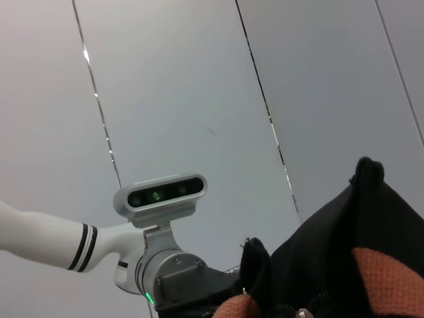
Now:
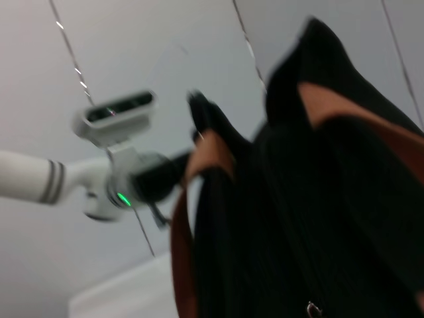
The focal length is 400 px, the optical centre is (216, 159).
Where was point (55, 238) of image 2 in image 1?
out of view
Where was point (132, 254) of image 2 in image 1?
out of view
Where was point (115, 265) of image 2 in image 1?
out of view
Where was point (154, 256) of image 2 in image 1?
out of view
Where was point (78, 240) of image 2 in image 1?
out of view
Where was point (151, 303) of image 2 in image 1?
out of view
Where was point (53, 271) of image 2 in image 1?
out of view
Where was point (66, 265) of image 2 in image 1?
out of view
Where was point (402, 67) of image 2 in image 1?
out of view
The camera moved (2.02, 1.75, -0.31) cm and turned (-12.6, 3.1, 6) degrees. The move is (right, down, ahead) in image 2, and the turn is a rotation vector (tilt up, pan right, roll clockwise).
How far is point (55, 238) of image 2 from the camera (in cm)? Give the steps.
Match in image 1: out of view, so can't triangulate
Depth by eye ≈ 85.0 cm
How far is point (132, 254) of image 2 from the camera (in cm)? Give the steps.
Match in image 1: out of view, so can't triangulate
Depth by eye ≈ 91.1 cm
